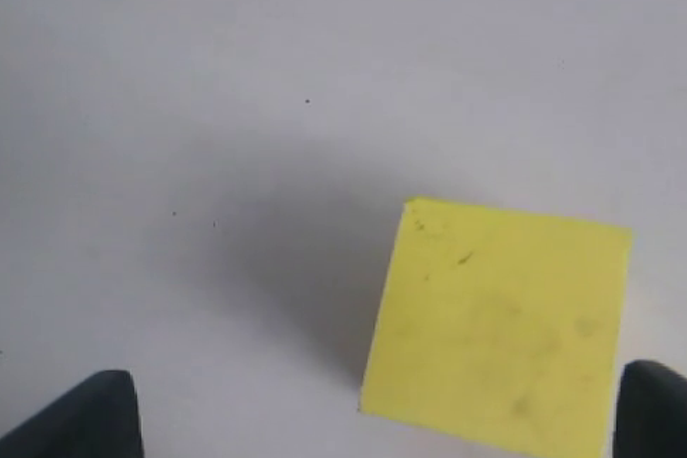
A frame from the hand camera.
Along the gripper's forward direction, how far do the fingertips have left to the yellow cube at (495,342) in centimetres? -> The yellow cube at (495,342): 5.6 cm.
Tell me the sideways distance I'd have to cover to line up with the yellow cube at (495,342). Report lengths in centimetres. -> Looks like 3.1 cm right.
